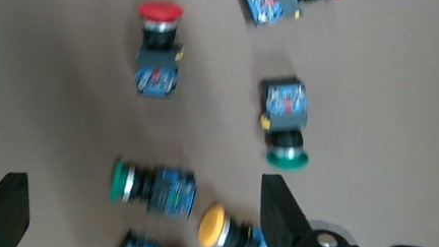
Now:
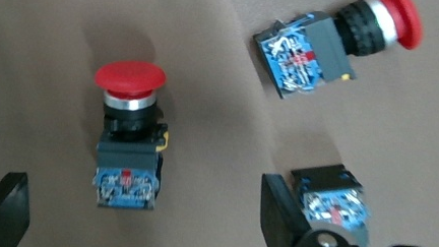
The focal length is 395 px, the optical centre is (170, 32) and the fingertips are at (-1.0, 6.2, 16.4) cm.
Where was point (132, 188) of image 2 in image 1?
[158, 83]
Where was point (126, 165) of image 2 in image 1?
[156, 66]
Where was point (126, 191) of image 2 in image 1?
[154, 85]
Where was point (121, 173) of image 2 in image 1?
[153, 71]
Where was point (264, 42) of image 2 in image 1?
out of view
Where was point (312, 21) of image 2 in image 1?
out of view
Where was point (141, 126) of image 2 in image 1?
[166, 42]
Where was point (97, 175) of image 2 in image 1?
[137, 72]
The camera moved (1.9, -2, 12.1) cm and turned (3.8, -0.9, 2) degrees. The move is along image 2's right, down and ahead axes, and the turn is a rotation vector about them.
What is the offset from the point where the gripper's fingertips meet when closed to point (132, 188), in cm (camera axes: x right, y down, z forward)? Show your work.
In image 1: (158, 83)
Lens distortion: small
Corrected for the turn = (158, 83) rotated by (-3.8, 0.9, -2) degrees = (166, 110)
Shift in y = 110 - 188 = -78 px
Pixels from centre = 110 - 32 = 78 px
Depth = (focal length · move down - pixels from centre · move ahead) / shift = (395 · (-2) - 78 · 12.1) / (-78) = (-790 - 943.8) / (-78) = -1733.8 / (-78) = 22.2 cm
Right of the camera = (x - centre x) · depth / focal length = (132 - 170) · 22.2 / 395 = -2.1 cm
Down from the camera = (y - centre y) · depth / focal length = (188 - 32) · 22.2 / 395 = 8.8 cm
From the fingertips = (right, down, depth) - fingertips = (-2.1, 8.8, 22.2) - (-1.0, 6.2, 16.4) = (-1.1, 2.6, 5.8) cm
Would closing now pinch that exact spot? no
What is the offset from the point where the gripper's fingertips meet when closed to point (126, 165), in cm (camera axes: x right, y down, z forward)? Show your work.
In image 1: (156, 66)
Lens distortion: small
Corrected for the turn = (156, 66) rotated by (-3.8, 0.9, -2) degrees = (164, 93)
Shift in y = 93 - 165 = -72 px
Pixels from centre = 93 - 32 = 61 px
Depth = (focal length · move down - pixels from centre · move ahead) / shift = (395 · (-2) - 61 · 12.1) / (-72) = (-790 - 738.1) / (-72) = -1528.1 / (-72) = 21.2 cm
Right of the camera = (x - centre x) · depth / focal length = (126 - 170) · 21.2 / 395 = -2.4 cm
Down from the camera = (y - centre y) · depth / focal length = (165 - 32) · 21.2 / 395 = 7.1 cm
From the fingertips = (right, down, depth) - fingertips = (-2.4, 7.1, 21.2) - (-1.0, 6.2, 16.4) = (-1.4, 0.9, 4.8) cm
Would closing now pinch that exact spot? no
